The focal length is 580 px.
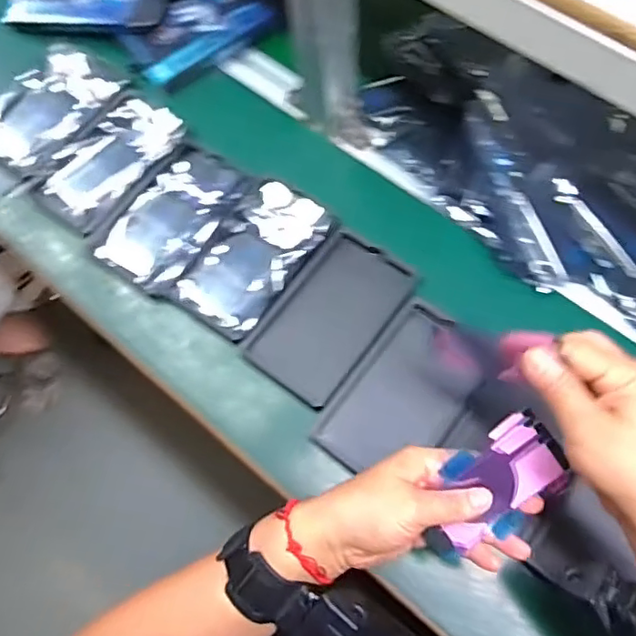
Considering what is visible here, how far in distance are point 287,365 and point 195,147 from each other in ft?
0.819

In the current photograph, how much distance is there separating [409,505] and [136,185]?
16.21 inches

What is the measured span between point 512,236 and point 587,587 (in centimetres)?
29.8

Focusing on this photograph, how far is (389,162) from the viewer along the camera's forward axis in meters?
0.597

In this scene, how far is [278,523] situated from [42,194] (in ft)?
1.351

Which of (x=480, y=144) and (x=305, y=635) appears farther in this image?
(x=480, y=144)

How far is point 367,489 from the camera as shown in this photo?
0.365 meters

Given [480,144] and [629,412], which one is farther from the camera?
[480,144]

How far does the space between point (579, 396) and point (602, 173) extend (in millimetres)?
300

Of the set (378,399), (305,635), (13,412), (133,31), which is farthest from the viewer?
(13,412)

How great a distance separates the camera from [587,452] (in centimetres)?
33.2

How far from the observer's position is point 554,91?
55.5 centimetres

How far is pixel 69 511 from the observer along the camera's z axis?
4.281 ft

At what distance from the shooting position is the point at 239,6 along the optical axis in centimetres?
66.5

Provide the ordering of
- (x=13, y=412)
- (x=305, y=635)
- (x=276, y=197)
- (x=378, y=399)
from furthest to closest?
(x=13, y=412)
(x=276, y=197)
(x=378, y=399)
(x=305, y=635)

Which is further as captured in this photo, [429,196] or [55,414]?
[55,414]

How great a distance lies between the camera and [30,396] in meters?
1.218

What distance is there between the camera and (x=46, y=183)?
59.5cm

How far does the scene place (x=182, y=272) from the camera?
0.548 m

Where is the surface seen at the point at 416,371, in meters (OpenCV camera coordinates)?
(0.091, 0.049, 0.534)

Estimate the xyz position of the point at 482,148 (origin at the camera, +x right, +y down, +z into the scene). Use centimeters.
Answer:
(15.2, -15.6, 53.3)

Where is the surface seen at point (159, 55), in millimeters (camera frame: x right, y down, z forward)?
(-174, -290, 650)

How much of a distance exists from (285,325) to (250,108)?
0.295 metres
